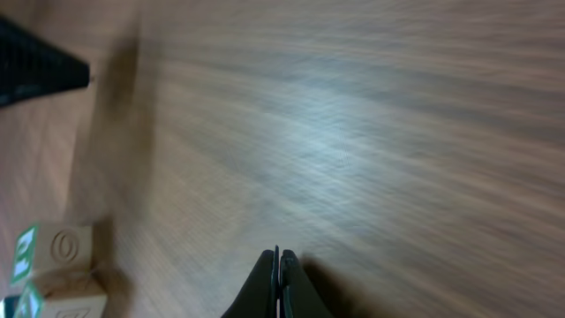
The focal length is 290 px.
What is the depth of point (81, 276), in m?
0.164
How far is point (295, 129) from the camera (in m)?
0.112
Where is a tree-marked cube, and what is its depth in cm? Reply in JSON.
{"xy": [64, 294], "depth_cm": 14.5}
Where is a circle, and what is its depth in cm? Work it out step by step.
Position in the image: (65, 241)
Edge pixels: (64, 230), (64, 263)
Size in pixels = 263 - 230 = 33 px
True size ≈ 2.0 cm
Depth = focal length * true size / size in pixels = 290 * 2.0 / 33 = 17.6 cm
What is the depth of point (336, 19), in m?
0.114
